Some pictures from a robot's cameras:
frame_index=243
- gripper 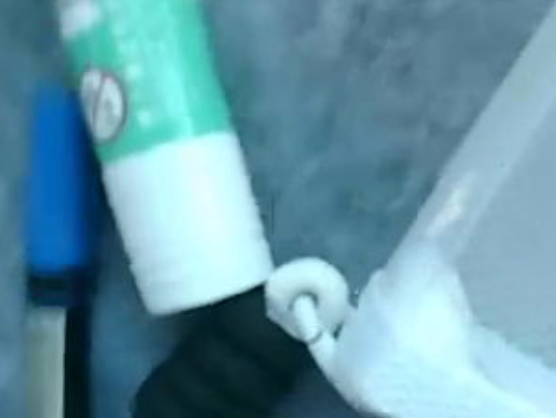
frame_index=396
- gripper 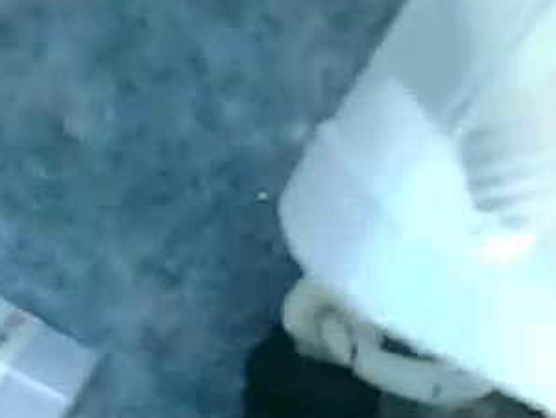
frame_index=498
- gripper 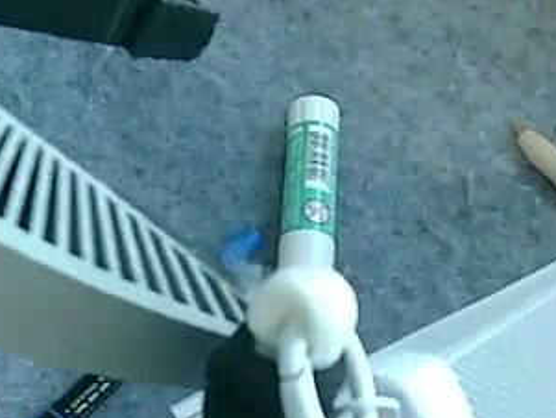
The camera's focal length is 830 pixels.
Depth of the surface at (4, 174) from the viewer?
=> 112 mm
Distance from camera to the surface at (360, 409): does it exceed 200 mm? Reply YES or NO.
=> NO
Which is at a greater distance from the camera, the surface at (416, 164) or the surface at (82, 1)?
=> the surface at (416, 164)
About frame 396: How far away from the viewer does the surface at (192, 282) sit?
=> 110 mm
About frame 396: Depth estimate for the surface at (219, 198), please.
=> 107 mm
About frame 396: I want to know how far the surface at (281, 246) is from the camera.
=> 108 mm
